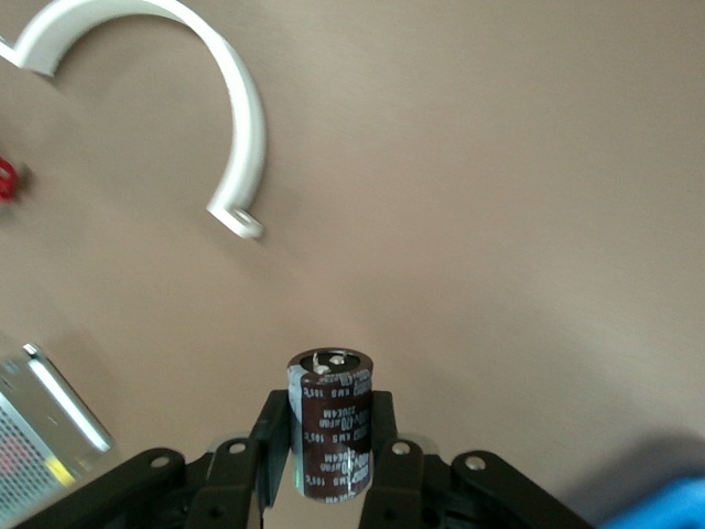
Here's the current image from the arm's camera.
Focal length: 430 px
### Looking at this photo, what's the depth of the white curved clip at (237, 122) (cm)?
That's 25.2 cm.

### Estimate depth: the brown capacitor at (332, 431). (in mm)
Depth: 145 mm.

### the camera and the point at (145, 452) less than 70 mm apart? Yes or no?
no

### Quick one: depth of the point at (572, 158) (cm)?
The point at (572, 158) sits about 25.5 cm away.

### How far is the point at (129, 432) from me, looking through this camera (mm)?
Somewhere near 331 mm.

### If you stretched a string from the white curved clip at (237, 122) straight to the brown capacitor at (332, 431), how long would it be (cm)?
Roughly 18.8 cm.

